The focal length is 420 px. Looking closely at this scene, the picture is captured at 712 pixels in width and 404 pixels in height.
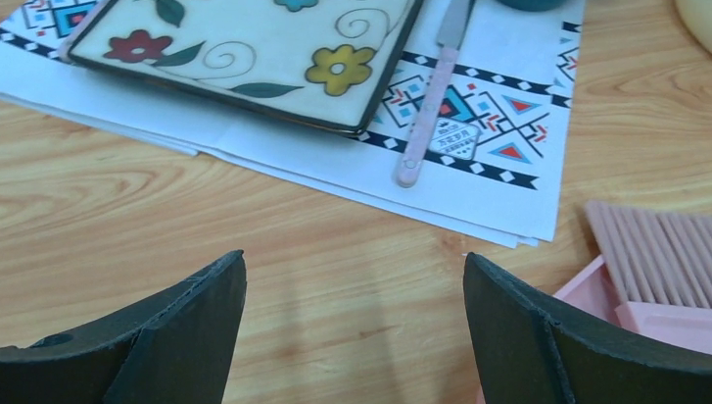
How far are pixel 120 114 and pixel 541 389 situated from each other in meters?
0.288

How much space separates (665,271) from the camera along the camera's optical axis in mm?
205

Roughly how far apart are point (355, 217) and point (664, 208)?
178 mm

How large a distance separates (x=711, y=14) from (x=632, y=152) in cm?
12.2

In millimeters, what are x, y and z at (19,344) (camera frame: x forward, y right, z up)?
(209, -169, -72)

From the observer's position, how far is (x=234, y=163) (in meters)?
0.261

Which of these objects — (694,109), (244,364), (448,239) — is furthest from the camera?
(694,109)

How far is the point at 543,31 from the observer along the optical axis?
31.6 cm

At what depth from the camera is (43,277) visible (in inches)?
8.90

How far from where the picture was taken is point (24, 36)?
1.029ft

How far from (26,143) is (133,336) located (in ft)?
0.880

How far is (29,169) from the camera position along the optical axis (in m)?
0.263

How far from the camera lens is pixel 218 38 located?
0.980 feet

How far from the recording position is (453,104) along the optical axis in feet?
0.920

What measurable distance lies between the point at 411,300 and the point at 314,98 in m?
0.136

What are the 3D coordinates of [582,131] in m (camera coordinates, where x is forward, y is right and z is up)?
(0.270, 0.144, 0.045)

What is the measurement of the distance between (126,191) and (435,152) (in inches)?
7.40

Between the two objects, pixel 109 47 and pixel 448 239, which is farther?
pixel 109 47

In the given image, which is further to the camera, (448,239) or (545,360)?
(448,239)

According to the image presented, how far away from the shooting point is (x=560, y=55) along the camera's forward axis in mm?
303

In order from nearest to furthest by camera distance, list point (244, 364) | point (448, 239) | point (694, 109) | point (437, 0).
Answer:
point (244, 364)
point (448, 239)
point (694, 109)
point (437, 0)

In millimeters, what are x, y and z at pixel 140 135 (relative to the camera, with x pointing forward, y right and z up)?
(271, -138, 42)

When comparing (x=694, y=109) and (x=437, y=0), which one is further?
(x=437, y=0)
